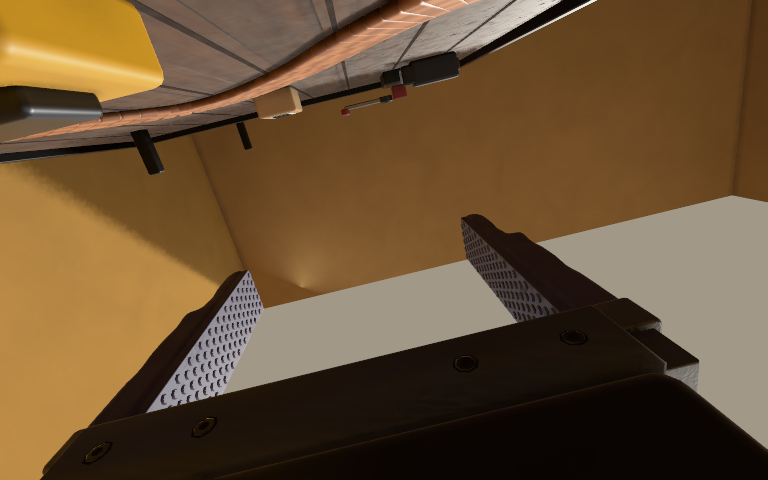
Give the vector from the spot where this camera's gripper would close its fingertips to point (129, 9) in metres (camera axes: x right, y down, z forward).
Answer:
(-0.147, -0.157, 0.036)

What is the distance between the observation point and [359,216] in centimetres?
318.3

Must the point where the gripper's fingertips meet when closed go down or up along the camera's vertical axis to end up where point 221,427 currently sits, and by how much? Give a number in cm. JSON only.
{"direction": "down", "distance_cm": 2.2}

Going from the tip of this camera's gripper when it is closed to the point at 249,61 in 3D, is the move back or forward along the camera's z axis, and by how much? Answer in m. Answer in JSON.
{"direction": "forward", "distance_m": 0.525}

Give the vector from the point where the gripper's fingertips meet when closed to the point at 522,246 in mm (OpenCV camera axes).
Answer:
(64, -10, -54)

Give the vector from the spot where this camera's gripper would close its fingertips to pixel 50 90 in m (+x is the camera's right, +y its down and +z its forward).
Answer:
(-0.162, -0.091, 0.000)

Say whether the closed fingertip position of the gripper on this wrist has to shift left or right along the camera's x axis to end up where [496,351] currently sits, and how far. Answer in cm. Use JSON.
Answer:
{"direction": "right", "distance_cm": 3.4}

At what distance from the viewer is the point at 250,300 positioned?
0.570ft

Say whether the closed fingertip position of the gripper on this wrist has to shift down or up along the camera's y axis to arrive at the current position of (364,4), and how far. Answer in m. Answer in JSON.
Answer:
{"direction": "up", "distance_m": 0.365}

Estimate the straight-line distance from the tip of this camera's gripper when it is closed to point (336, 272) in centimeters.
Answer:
319.8

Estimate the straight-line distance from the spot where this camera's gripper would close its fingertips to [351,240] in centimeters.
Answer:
307.8

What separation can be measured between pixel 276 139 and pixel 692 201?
388.8 cm

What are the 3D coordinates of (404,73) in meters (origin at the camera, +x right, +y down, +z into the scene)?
(0.076, -0.616, 1.310)

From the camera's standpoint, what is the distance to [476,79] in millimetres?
2888

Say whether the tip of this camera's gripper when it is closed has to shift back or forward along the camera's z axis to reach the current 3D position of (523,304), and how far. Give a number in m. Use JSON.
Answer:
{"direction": "back", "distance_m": 0.067}

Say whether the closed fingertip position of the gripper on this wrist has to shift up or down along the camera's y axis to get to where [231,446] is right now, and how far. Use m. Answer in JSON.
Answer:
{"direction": "down", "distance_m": 0.023}

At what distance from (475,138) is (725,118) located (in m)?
2.262

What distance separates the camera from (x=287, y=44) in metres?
0.651

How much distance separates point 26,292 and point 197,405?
178.3 cm

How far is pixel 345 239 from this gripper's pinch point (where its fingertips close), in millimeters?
3076
